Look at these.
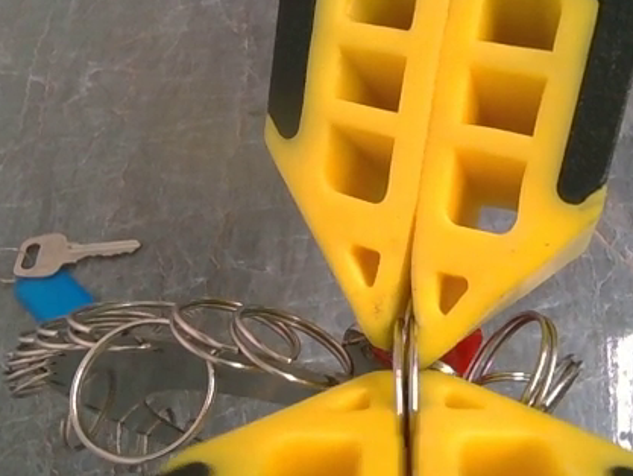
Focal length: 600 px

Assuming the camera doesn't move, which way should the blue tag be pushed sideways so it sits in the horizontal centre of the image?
Right.
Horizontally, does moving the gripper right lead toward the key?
No.
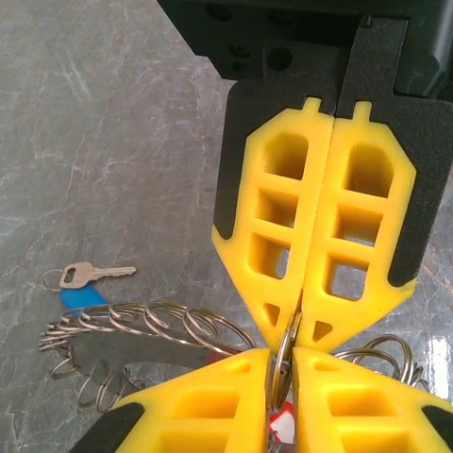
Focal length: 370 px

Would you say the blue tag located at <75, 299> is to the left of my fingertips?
Yes.
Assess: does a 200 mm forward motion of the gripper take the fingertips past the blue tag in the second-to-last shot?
Yes.
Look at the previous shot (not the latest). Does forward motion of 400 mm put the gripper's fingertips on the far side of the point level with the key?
Yes.
